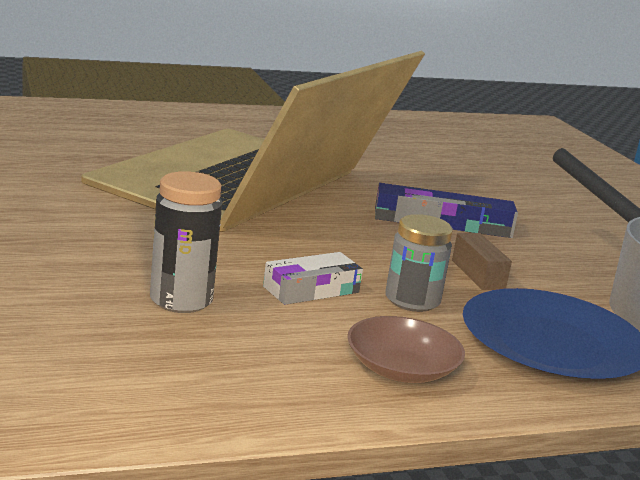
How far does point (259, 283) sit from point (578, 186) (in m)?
0.692

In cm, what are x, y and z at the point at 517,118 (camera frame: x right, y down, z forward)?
(38.6, -23.8, 194.4)

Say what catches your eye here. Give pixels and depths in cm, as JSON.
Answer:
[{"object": "block", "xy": [481, 261], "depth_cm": 116.7}]

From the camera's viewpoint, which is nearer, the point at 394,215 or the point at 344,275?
the point at 344,275

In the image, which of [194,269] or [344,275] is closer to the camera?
[194,269]

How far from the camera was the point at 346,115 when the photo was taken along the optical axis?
4.274 feet

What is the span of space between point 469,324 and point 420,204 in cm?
31.9

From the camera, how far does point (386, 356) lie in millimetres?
980

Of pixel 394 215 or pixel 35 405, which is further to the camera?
pixel 394 215

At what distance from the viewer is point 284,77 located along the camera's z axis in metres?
5.699

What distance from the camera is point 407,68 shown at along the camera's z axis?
4.507ft

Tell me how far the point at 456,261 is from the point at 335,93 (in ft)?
0.834

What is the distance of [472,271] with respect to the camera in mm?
1188

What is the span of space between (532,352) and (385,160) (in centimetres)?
61.8

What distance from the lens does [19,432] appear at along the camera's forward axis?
2.610 feet

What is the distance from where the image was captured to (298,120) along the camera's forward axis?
117.4 centimetres

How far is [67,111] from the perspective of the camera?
1611 millimetres

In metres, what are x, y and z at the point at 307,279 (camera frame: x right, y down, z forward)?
(-0.013, 0.042, 1.068)
